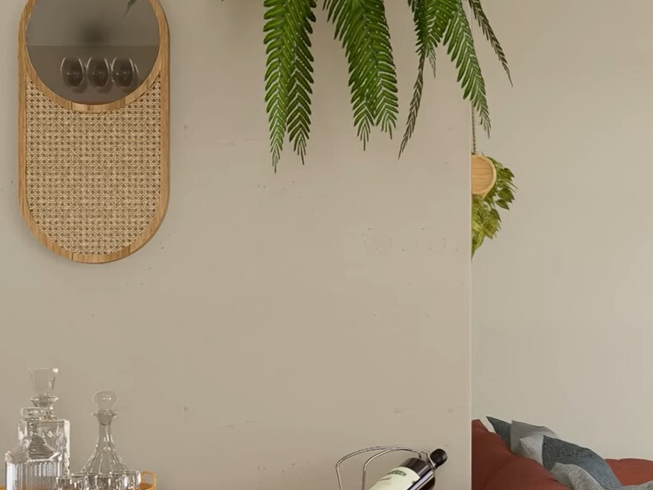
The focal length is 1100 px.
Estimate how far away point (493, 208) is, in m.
3.729
